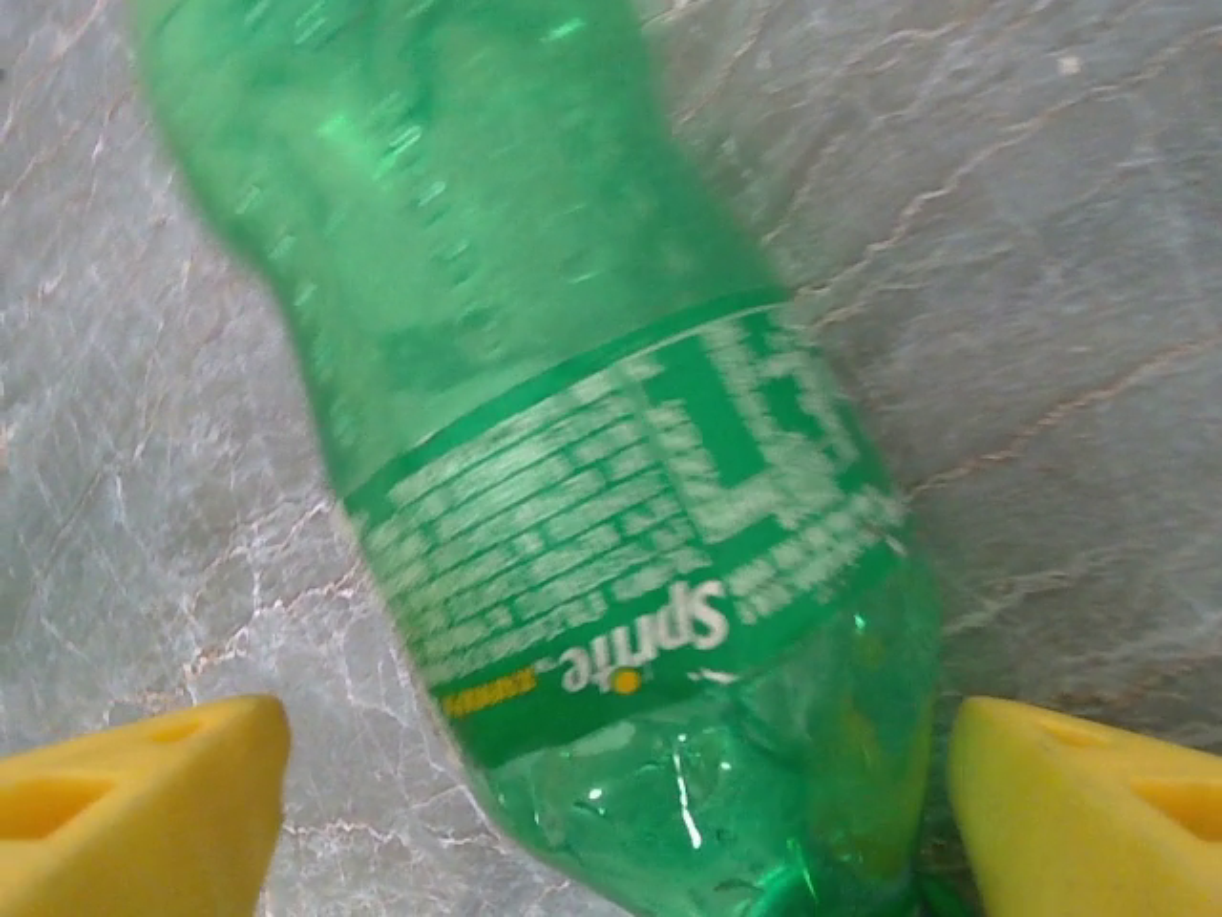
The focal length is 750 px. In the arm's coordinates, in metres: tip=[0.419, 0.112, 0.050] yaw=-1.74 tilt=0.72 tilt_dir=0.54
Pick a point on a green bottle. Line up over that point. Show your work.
Green bottle: pixel (625, 511)
Where the gripper would land: (714, 682)
Offset right in the picture ≈ 0.016 m (measured in the arm's xy plane; from this camera angle, the point appears left of the landing spot)
Offset up in the picture ≈ 0.028 m
Picture right, in the arm's axes = (cos(yaw), sin(yaw)) = (cos(-1.74), sin(-1.74)) = (-0.168, -0.986)
Picture up, in the arm's axes = (-sin(yaw), cos(yaw)) = (0.986, -0.168)
Move = offset right × picture right + offset up × picture up = 0.016 × (-0.168, -0.986) + 0.028 × (0.986, -0.168) = (0.025, -0.020) m
New position = tip + move = (0.419, 0.112) + (0.025, -0.020) = (0.444, 0.092) m
Length of the move = √(0.025² + (-0.020)²) = 0.032 m
Already lined up (within 0.02 m)? 0.032 ≥ 0.02, so no
